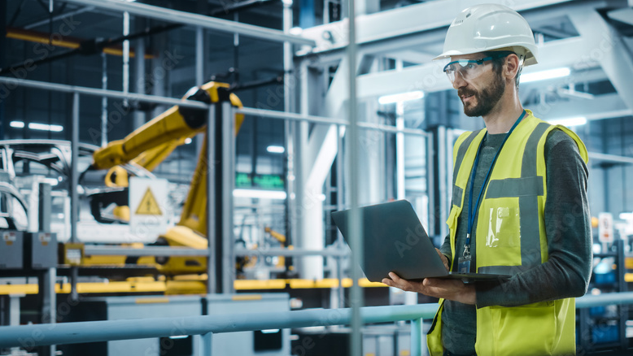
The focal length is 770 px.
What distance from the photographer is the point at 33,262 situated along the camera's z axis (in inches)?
236

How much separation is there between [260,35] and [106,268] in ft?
9.71

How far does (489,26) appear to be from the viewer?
77.1 inches

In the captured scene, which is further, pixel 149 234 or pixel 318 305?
pixel 318 305

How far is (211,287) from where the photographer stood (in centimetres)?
652

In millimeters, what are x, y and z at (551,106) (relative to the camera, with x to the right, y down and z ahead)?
(4231, -1299, 13808)

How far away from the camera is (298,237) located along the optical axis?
9.98 metres

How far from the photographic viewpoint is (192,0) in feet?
64.0

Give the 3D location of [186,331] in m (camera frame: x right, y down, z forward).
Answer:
(-0.39, 0.46, 2.35)

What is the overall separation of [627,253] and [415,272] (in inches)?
417

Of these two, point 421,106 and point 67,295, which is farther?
point 421,106

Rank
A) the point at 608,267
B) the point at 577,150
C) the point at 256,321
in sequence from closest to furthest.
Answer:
1. the point at 577,150
2. the point at 256,321
3. the point at 608,267

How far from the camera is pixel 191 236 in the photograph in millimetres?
7696

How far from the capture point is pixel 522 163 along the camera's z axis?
1817 millimetres

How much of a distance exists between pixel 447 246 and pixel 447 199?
791 centimetres

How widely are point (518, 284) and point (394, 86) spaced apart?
8.08m

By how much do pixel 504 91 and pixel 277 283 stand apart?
7556mm

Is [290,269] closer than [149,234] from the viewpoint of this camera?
No

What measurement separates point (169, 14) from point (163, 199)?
6.94ft

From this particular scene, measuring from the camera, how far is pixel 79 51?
35.0 feet

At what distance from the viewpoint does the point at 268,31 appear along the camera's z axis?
337 inches

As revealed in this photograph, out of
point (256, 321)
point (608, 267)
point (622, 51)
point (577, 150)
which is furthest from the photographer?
point (608, 267)

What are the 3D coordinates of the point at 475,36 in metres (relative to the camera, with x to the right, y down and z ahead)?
(0.40, -0.36, 1.94)
